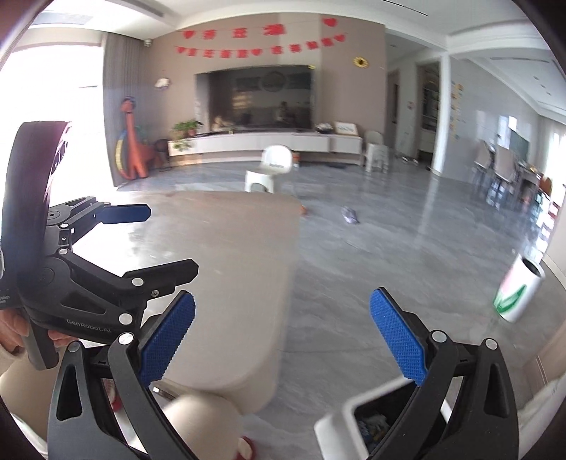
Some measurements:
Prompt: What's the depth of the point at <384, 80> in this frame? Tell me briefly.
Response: 7.5 feet or so.

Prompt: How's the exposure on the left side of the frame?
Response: It's blown out to white by bright light coming in at the left edge.

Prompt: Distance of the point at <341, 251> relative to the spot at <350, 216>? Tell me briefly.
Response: Close to 1.4 feet.

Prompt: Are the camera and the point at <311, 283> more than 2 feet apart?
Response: yes

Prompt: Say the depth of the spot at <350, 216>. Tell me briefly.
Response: About 4.9 feet.

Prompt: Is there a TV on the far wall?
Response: Yes, a large dark TV is on the far wall.

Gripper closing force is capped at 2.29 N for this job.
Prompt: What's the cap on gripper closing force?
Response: The closing force is capped at 2.29 N.

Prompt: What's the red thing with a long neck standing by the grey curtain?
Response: It looks like a red guitar or similar stringed instrument.

